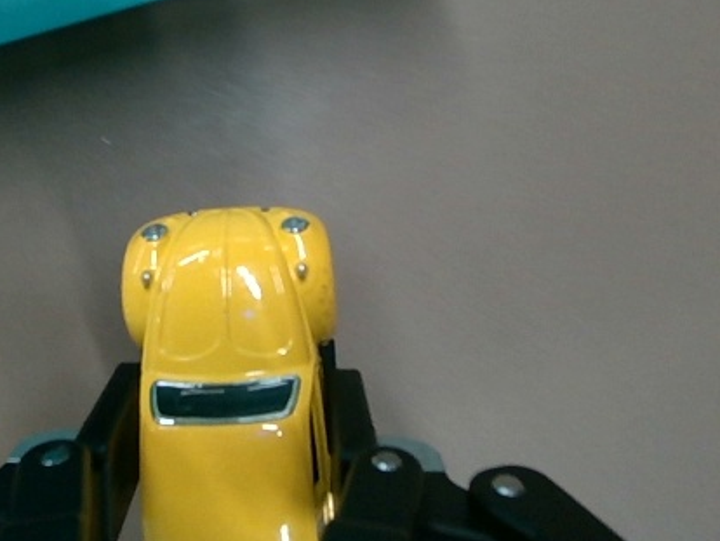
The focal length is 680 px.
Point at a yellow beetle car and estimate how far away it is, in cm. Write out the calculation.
Location: (230, 305)
Edge pixels: (141, 395), (320, 395)
Apparent span = 320 − 141 = 179 px
Physical span ≈ 3.5 cm
Depth = focal length × physical span / apparent span = 680 × 3.5 / 179 = 13.3 cm
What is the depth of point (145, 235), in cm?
15.1
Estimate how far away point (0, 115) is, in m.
0.22
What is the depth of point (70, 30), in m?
0.22
